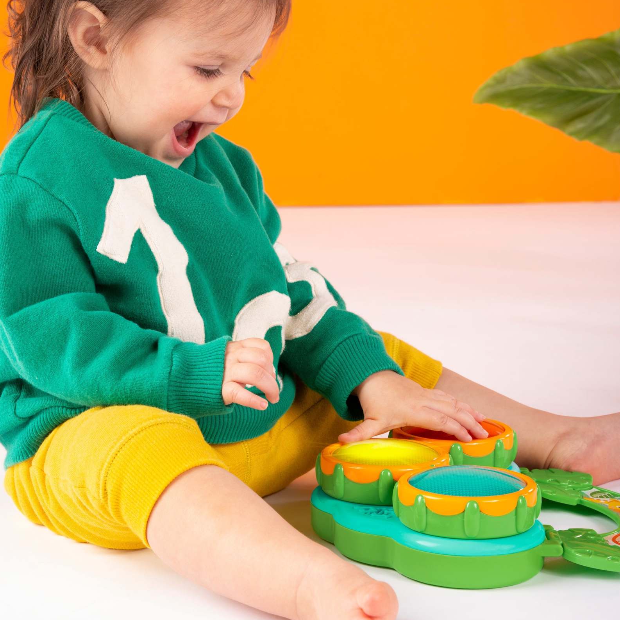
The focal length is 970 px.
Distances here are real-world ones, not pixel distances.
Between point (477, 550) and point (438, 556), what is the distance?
26 mm

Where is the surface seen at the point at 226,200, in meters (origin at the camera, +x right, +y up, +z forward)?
(-0.07, 0.10, 0.86)

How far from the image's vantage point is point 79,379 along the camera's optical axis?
0.69 meters

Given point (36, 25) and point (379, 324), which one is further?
point (379, 324)

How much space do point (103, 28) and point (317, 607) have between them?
1.61ft

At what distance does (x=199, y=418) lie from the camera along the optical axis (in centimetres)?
75

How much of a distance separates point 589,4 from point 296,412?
3.15 metres

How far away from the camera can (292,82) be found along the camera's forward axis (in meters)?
3.57

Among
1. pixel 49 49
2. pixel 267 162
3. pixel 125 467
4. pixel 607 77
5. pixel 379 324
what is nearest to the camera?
pixel 125 467

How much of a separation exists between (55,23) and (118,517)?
0.41m

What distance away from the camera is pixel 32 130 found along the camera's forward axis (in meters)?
0.77

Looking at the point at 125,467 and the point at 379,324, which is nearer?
the point at 125,467

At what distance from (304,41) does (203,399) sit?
3056mm

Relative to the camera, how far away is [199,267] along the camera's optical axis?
31.9 inches

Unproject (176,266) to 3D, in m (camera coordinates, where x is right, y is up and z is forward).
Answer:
(-0.11, 0.04, 0.79)

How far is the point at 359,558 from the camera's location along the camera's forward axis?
0.69 metres

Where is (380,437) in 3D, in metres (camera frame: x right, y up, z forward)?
(0.07, -0.12, 0.93)

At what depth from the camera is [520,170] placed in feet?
12.1

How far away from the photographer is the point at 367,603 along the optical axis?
1.70ft

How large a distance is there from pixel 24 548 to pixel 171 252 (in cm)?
25

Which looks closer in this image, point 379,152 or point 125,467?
point 125,467

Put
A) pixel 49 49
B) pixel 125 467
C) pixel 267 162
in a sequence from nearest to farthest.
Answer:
pixel 125 467, pixel 49 49, pixel 267 162

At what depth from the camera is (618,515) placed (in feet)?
2.44
